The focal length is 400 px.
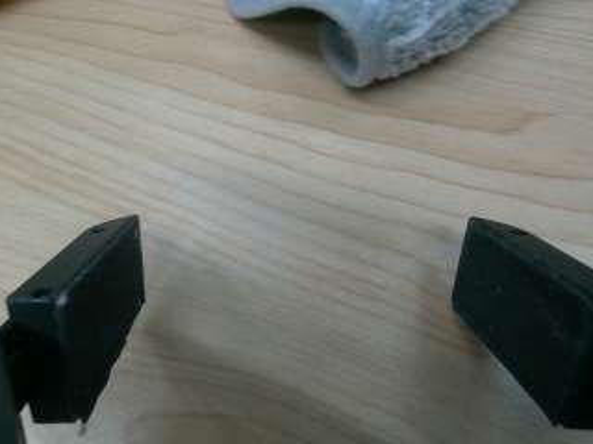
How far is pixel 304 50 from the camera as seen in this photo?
0.499 ft

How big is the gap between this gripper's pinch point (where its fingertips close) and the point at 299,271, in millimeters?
10

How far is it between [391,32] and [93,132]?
104 millimetres

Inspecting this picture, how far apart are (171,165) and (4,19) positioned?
117mm

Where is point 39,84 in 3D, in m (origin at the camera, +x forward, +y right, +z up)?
(0.146, -0.099, 0.053)

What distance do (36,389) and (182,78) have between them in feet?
0.382

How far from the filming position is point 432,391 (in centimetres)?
11.0

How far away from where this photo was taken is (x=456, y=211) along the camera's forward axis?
123 mm

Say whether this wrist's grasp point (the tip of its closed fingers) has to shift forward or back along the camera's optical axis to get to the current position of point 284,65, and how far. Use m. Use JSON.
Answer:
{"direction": "forward", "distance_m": 0.035}

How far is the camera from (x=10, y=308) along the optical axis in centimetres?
5.8

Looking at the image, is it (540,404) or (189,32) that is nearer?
(540,404)

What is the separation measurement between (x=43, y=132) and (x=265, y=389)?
11.7 centimetres

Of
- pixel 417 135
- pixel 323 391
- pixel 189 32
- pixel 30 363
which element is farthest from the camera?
pixel 189 32

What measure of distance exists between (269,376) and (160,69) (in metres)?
0.116

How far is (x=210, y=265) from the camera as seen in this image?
0.119 metres

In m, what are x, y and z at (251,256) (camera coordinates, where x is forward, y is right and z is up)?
(0.120, -0.014, -0.010)

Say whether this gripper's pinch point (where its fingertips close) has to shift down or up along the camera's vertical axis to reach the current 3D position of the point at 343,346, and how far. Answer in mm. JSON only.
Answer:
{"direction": "down", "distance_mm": 28}

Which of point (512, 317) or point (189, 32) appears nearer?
point (512, 317)

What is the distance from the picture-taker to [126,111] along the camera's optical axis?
5.48 inches

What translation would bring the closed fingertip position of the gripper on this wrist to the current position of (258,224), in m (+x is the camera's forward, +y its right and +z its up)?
(0.009, -0.010, 0.006)

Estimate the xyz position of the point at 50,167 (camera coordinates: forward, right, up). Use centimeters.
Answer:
(13.1, -8.5, 1.9)

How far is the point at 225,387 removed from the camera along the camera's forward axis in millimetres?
109

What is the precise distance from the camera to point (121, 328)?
0.080 m

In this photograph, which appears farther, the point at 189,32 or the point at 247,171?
the point at 189,32

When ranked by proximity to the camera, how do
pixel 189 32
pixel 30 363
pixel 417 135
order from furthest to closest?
pixel 189 32 → pixel 417 135 → pixel 30 363

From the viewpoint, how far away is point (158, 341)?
11.2 centimetres
